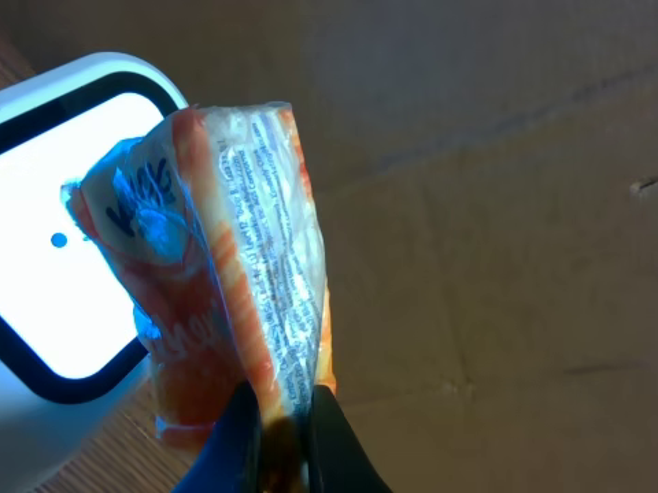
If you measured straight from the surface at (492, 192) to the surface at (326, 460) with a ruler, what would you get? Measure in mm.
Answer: around 170 mm
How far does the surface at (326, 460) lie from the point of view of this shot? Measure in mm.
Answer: around 62 mm
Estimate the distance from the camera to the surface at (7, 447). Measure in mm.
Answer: around 103 mm
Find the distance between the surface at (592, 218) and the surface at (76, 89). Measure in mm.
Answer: around 206 mm
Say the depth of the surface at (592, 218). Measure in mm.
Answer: around 202 mm
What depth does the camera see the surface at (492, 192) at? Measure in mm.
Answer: around 205 mm
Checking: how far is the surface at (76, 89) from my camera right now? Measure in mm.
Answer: around 121 mm
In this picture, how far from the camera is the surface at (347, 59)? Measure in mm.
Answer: around 187 mm
